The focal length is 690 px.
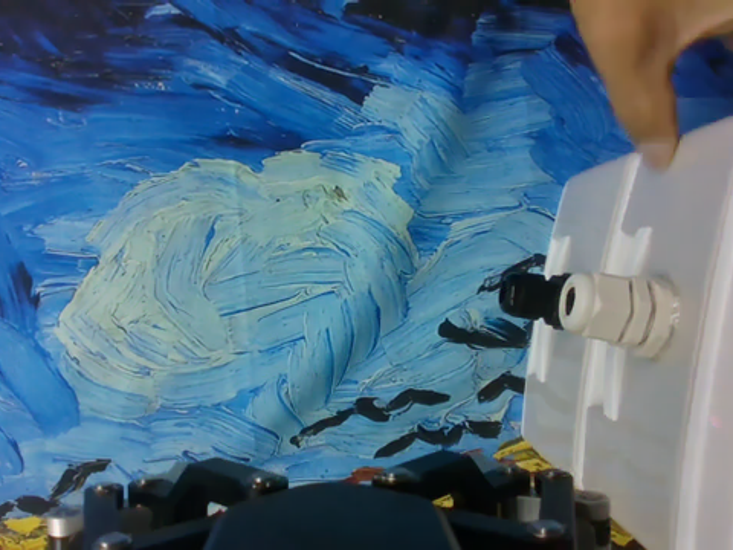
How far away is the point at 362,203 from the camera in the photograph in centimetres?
42.2

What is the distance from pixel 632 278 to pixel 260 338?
8.96 inches

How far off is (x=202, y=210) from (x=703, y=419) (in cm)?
29.2

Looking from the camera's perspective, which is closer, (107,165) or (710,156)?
(710,156)

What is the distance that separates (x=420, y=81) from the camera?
42.3 centimetres

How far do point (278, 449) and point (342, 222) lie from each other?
0.144 m

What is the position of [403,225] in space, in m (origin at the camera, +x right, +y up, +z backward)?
(0.023, 0.030, -0.422)

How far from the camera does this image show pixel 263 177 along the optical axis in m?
0.419

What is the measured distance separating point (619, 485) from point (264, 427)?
0.689ft

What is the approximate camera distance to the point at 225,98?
0.418 m

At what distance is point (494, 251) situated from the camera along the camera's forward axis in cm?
42.7

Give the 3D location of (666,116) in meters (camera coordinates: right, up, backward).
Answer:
(0.121, 0.064, -0.283)

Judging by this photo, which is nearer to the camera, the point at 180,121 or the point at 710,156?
the point at 710,156

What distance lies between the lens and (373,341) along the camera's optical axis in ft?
1.390

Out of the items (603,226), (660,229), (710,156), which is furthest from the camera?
(603,226)

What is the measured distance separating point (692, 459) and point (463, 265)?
204mm

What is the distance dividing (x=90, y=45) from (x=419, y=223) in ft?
0.743

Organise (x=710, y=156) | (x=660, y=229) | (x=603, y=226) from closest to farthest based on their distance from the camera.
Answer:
(x=710, y=156) → (x=660, y=229) → (x=603, y=226)

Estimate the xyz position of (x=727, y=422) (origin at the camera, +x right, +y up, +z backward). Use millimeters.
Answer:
(120, -49, -235)

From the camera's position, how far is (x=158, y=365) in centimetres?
41.6

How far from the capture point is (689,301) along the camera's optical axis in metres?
0.255

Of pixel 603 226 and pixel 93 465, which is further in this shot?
pixel 93 465

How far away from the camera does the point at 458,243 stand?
426 millimetres
